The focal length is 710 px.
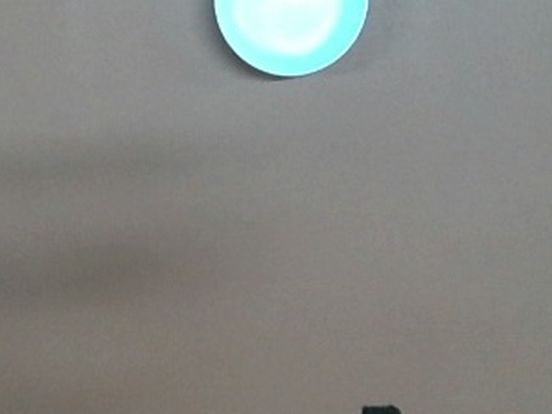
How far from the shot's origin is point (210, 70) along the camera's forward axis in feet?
1.965

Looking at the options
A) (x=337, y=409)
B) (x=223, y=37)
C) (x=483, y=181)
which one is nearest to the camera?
(x=223, y=37)

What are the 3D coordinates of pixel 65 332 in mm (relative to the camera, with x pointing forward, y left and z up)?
(644, 193, -115)

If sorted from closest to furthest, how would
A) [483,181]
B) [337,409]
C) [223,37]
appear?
[223,37]
[483,181]
[337,409]

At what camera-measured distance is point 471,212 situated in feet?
2.113

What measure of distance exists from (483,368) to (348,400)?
0.409 feet

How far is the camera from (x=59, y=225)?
0.621 metres

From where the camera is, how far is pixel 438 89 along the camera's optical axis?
2.024 feet

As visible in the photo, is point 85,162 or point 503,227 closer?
point 85,162

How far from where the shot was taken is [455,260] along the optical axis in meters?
0.653

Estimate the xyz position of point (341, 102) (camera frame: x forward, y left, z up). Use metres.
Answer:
(0.614, -0.055, 0.090)

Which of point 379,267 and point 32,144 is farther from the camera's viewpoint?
point 379,267

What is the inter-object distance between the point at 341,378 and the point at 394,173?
19.4cm

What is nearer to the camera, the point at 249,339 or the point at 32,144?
the point at 32,144

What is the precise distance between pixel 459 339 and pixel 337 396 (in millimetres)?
121

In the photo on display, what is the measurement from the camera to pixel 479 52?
0.612 m

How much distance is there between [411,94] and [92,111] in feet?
0.895

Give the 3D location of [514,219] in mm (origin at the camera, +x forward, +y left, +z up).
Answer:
(648, -206, -10)

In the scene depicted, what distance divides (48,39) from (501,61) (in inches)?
15.11

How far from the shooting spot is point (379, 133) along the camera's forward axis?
622 millimetres

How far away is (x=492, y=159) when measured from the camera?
63.4cm

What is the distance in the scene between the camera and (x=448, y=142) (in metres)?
0.628

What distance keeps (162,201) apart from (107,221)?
2.08 inches
